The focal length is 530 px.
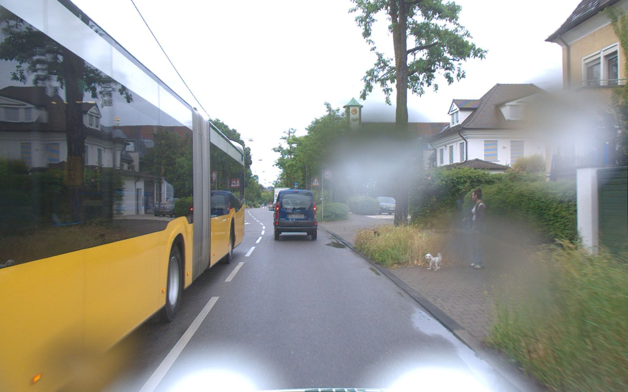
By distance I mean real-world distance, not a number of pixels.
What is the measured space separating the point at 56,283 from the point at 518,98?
40.7 meters

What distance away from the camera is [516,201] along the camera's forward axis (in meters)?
13.7

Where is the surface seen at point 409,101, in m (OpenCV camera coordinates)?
(2.51, -2.42, 14.69)

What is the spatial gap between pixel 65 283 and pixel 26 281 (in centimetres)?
51

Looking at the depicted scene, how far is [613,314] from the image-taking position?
12.5 ft

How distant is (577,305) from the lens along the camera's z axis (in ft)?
14.6

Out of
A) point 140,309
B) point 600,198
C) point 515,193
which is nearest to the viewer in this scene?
point 140,309

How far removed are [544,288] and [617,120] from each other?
49.2ft

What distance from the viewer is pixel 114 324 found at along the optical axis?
4215mm

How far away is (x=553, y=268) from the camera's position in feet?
16.1

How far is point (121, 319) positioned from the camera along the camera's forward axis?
4.42m

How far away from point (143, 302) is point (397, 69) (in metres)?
12.1

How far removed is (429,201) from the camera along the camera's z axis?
81.7 feet

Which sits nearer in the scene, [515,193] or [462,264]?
[462,264]

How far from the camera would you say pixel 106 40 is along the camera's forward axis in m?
4.13

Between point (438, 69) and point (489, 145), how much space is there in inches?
943

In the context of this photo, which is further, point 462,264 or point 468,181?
point 468,181

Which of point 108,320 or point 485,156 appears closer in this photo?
point 108,320

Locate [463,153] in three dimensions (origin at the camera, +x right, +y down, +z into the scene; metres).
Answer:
(11.04, -2.88, 40.30)

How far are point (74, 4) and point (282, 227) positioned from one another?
15795 millimetres

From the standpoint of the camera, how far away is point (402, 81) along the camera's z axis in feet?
47.9

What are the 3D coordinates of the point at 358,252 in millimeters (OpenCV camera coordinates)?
(1139, 1630, 15179)

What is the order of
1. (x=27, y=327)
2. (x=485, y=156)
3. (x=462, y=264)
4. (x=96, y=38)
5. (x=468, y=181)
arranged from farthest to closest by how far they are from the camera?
(x=485, y=156), (x=468, y=181), (x=462, y=264), (x=96, y=38), (x=27, y=327)
